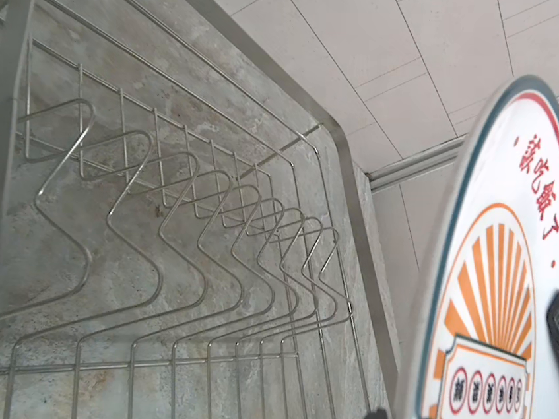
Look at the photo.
the surface at column 3, row 164 z-depth: 15.3 cm.
the surface at column 290, row 228 distance from viewpoint: 49.7 cm.
d(the surface at column 291, row 138, the surface at column 290, row 228): 12.6 cm.
camera range to the surface at column 486, row 388: 14.2 cm.
